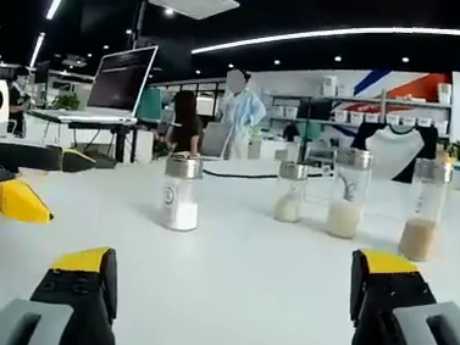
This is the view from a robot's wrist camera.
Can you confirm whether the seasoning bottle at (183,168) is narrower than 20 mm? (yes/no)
No.
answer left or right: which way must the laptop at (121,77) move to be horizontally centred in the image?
right
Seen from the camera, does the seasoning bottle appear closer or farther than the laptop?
closer
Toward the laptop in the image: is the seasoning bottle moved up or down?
up
